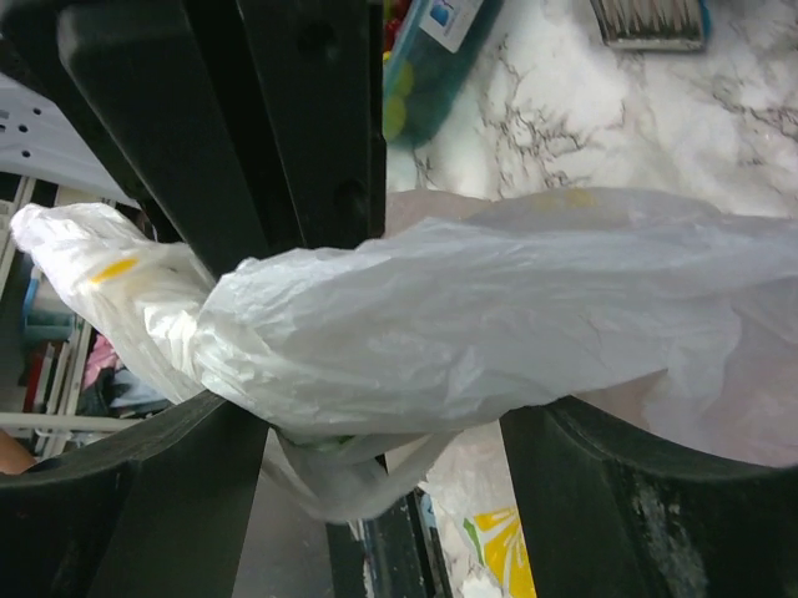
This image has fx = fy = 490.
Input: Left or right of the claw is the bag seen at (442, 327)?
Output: right
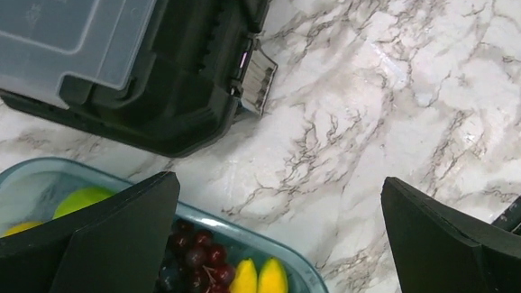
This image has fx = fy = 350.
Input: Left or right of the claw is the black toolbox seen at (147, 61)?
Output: left
